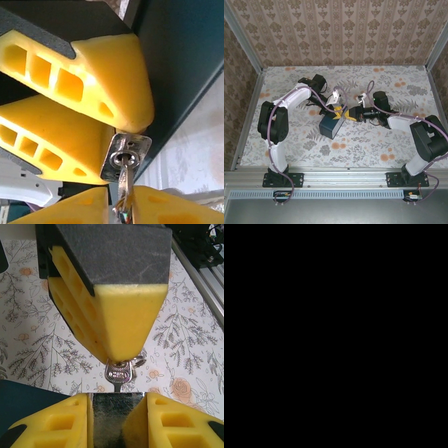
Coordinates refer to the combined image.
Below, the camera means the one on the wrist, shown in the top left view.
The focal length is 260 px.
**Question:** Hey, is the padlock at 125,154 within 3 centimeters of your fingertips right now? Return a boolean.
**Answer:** true

